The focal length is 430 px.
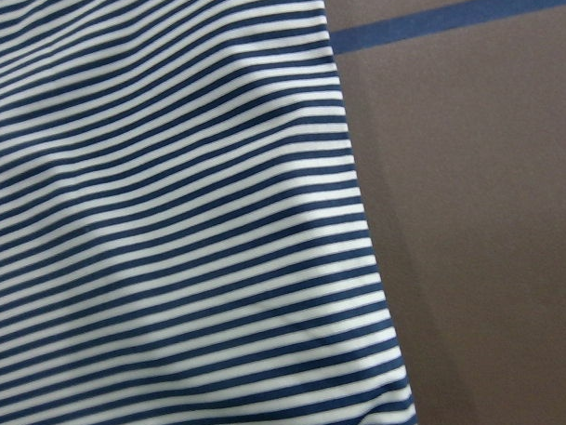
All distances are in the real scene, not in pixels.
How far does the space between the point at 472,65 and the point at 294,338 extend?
0.401 feet

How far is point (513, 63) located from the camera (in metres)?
0.162

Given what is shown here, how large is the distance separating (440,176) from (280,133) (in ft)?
0.204

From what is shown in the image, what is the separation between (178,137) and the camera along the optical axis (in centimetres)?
17.4

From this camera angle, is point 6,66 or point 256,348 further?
point 6,66

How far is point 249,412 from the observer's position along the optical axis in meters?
0.145

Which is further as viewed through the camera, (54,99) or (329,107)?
(54,99)

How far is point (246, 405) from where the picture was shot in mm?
145

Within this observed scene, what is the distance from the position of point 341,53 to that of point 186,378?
13.7 cm

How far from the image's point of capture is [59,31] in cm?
19.3

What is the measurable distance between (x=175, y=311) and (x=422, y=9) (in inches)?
5.93

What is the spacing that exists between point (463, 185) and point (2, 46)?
0.210 m

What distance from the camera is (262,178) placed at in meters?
0.160

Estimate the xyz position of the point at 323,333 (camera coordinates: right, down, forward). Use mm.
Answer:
(14, 41, 145)

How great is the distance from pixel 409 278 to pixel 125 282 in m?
0.107

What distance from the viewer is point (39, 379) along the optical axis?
171 mm

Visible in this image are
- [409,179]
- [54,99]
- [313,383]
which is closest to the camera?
[313,383]

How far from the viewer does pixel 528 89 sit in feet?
0.526

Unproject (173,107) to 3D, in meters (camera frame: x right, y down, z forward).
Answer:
(-0.045, -0.043, 0.177)

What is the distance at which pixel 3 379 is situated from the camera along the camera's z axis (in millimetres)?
173

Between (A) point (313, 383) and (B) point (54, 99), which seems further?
(B) point (54, 99)

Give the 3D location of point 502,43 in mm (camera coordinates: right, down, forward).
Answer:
(84, -65, 164)

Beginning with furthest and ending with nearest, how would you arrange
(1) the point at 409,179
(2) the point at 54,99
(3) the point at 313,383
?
(2) the point at 54,99 → (1) the point at 409,179 → (3) the point at 313,383
